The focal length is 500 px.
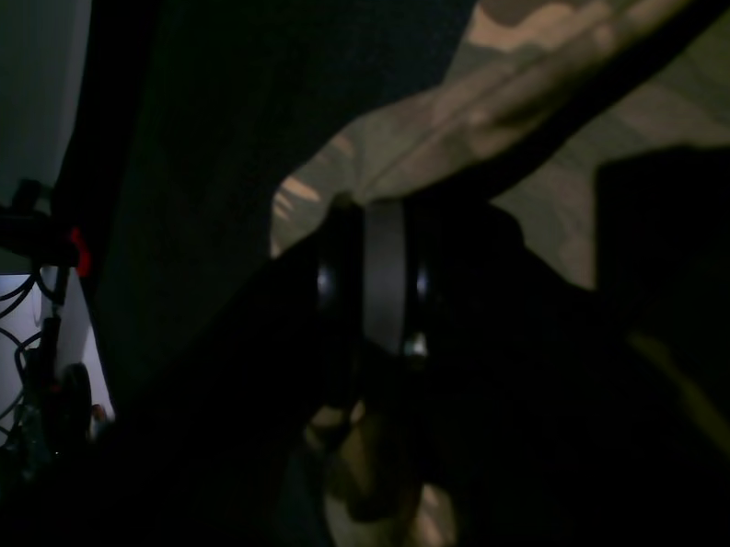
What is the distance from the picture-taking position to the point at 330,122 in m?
0.160

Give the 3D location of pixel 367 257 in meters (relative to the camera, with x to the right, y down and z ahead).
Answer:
(0.001, -0.003, 0.093)

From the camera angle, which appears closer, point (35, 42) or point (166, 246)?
point (166, 246)

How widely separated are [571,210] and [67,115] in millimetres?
593

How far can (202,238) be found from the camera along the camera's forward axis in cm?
25.8

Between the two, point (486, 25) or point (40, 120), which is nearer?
point (486, 25)

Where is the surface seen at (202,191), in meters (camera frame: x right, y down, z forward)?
(-0.084, -0.042, 0.259)

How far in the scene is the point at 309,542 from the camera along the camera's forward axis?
0.613 ft

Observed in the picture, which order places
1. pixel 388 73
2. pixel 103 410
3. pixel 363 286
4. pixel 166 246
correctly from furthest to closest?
pixel 103 410 → pixel 166 246 → pixel 388 73 → pixel 363 286

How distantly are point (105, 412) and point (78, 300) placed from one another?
0.435 feet

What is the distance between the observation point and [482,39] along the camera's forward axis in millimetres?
110

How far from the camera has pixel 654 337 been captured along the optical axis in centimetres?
9.0

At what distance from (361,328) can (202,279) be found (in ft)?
0.609

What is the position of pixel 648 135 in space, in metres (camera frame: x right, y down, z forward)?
(0.051, -0.025, 0.089)

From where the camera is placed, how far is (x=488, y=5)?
108mm

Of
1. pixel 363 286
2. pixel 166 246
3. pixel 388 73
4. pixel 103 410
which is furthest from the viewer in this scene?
pixel 103 410

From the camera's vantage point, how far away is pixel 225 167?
0.233 m

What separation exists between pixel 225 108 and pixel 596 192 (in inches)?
7.20

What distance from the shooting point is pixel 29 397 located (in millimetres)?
506

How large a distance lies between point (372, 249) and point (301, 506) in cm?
13.4

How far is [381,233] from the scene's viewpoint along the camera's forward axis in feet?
0.311

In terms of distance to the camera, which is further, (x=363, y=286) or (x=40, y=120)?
(x=40, y=120)

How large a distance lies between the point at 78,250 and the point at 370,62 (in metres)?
0.438
